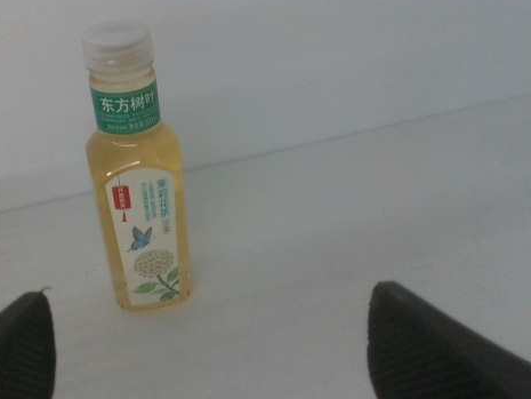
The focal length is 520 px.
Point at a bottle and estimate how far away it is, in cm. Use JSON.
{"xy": [133, 145], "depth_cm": 32.2}
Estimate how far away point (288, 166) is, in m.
0.56
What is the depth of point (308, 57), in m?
0.54
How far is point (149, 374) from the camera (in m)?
0.36
